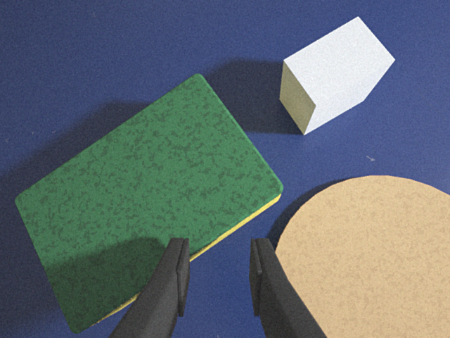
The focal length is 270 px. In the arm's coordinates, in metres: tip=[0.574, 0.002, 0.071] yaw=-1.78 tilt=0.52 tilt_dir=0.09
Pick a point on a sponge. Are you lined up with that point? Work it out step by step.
Sponge: pixel (143, 200)
Spot straight below the gripper: (231, 249)
Offset right in the picture ≈ -0.030 m
Offset up in the picture ≈ 0.019 m
Picture right, in the arm's axes = (cos(yaw), sin(yaw)) = (cos(-1.78), sin(-1.78)) = (-0.208, -0.978)
Picture up, in the arm's axes = (-sin(yaw), cos(yaw)) = (0.978, -0.208)
Move = offset right · picture right + offset up · picture up = -0.030 · (-0.208, -0.978) + 0.019 · (0.978, -0.208) = (0.025, 0.025) m
Goal = tip + move = (0.574, 0.002) + (0.025, 0.025) = (0.599, 0.027) m
Distance to move = √(0.025² + 0.025²) = 0.035 m
Lined up (within 0.02 m)? 0.035 ≥ 0.02, so no
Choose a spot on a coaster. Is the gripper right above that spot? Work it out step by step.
Coaster: pixel (399, 264)
Spot straight below the gripper: (231, 249)
Offset right in the picture ≈ 0.069 m
Offset up in the picture ≈ -0.004 m
Picture right, in the arm's axes = (cos(yaw), sin(yaw)) = (cos(-1.78), sin(-1.78)) = (-0.208, -0.978)
Picture up, in the arm's axes = (-sin(yaw), cos(yaw)) = (0.978, -0.208)
Move = offset right · picture right + offset up · picture up = 0.069 · (-0.208, -0.978) + (-0.004) · (0.978, -0.208) = (-0.018, -0.067) m
Goal = tip + move = (0.574, 0.002) + (-0.018, -0.067) = (0.556, -0.065) m
Distance to move = √((-0.018)² + (-0.067)²) = 0.069 m
Lined up (within 0.02 m)? 0.069 ≥ 0.02, so no
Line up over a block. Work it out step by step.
Block: pixel (332, 74)
Spot straight below the gripper: (231, 249)
Offset right in the picture ≈ 0.040 m
Offset up in the picture ≈ 0.065 m
Picture right, in the arm's axes = (cos(yaw), sin(yaw)) = (cos(-1.78), sin(-1.78)) = (-0.208, -0.978)
Picture up, in the arm's axes = (-sin(yaw), cos(yaw)) = (0.978, -0.208)
Move = offset right · picture right + offset up · picture up = 0.040 · (-0.208, -0.978) + 0.065 · (0.978, -0.208) = (0.055, -0.053) m
Goal = tip + move = (0.574, 0.002) + (0.055, -0.053) = (0.629, -0.051) m
Distance to move = √(0.055² + (-0.053)²) = 0.076 m
Lined up before the move (within 0.02 m)? 0.076 ≥ 0.02, so no
